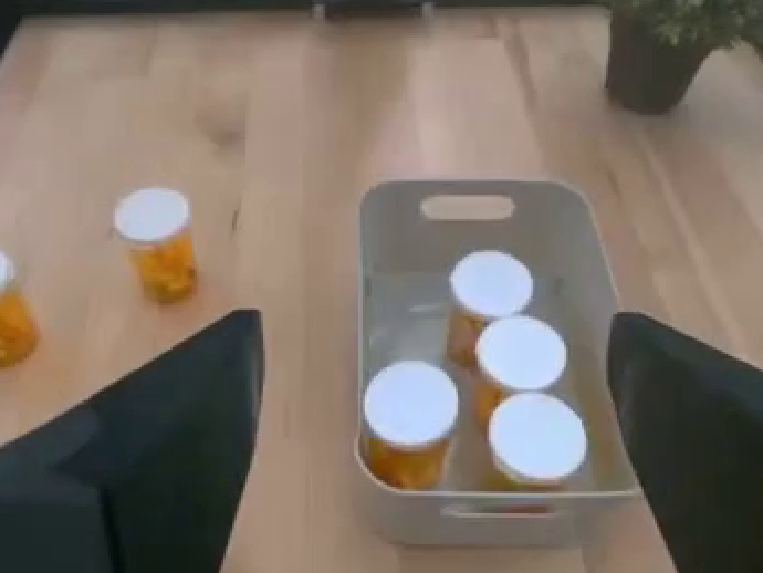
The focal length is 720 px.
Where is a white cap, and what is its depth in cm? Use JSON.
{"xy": [410, 392], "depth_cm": 34.3}
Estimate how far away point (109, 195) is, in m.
0.529
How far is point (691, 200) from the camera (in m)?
0.535
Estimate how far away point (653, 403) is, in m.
0.092
